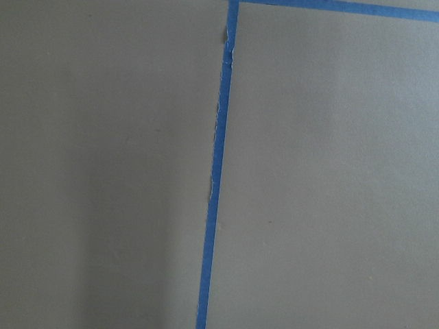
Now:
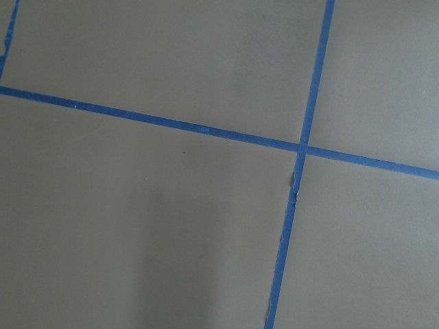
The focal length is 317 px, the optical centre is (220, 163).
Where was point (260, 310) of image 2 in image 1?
[202, 191]
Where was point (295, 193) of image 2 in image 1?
[231, 52]
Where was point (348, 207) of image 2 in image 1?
[293, 61]
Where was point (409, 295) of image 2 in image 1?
[367, 155]
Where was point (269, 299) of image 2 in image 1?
[211, 177]
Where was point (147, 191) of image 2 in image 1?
[53, 68]
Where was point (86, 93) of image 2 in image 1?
out of view
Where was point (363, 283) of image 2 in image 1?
[315, 147]
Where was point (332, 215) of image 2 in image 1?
[275, 73]
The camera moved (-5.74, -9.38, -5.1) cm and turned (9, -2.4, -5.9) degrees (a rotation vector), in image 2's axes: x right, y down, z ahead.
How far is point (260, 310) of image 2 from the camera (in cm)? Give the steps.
Same point in image 1: (202, 191)
Lens distortion: small
With the camera's turn undone = (202, 191) rotated by (-9, 2.4, 5.9) degrees = (210, 241)
Disparity in y = 241 - 310 = -69 px
Pixels from centre = 241 - 163 = 78 px
Depth = (focal length * move down - pixels from centre * move ahead) / disparity = (317 * (-9.38) - 78 * (-5.1)) / (-69) = (-2973.46 - (-397.8)) / (-69) = -2575.66 / (-69) = 37.3 cm
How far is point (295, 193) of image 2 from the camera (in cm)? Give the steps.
Same point in image 1: (231, 52)
Lens distortion: small
With the camera's turn undone = (231, 52) rotated by (-9, 2.4, 5.9) degrees = (252, 107)
Disparity in y = 107 - 193 = -86 px
Pixels from centre = 107 - 163 = -56 px
Depth = (focal length * move down - pixels from centre * move ahead) / disparity = (317 * (-9.38) - (-56) * (-5.1)) / (-86) = (-2973.46 - 285.6) / (-86) = -3259.06 / (-86) = 37.9 cm
